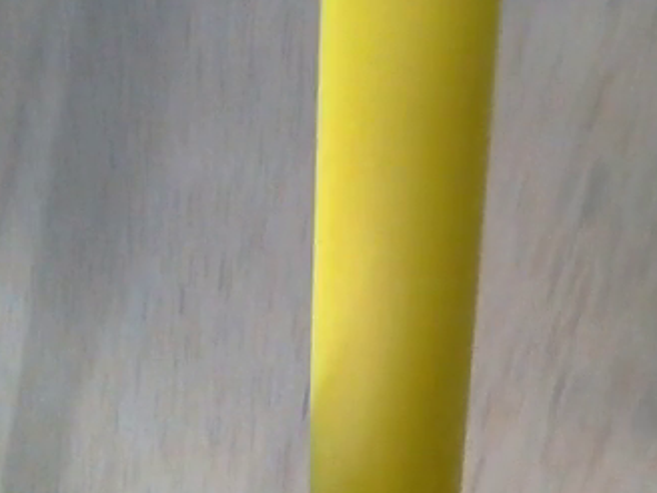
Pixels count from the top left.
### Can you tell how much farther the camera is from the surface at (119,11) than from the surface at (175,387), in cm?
Depth difference is 5 centimetres.

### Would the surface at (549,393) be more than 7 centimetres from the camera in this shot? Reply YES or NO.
YES

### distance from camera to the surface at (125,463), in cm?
I'd estimate 29 centimetres.

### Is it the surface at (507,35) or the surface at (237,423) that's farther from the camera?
The surface at (237,423) is the farther one.

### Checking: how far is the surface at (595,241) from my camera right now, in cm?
14 centimetres or so.

